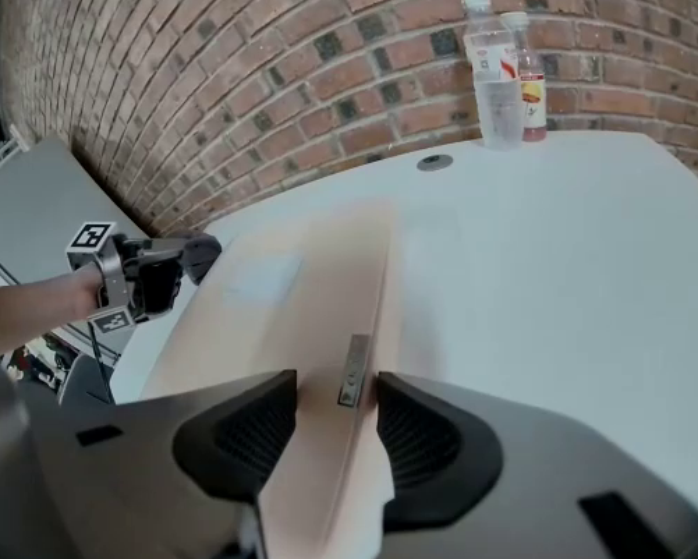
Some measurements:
The estimated depth of the surface at (259, 257) from the camera is 0.17 metres.
Comparing the surface at (337, 297) and the surface at (216, 400), the smaller distance from the camera belongs to the surface at (216, 400).
The distance between the lens and the surface at (272, 342) is 0.13 metres.
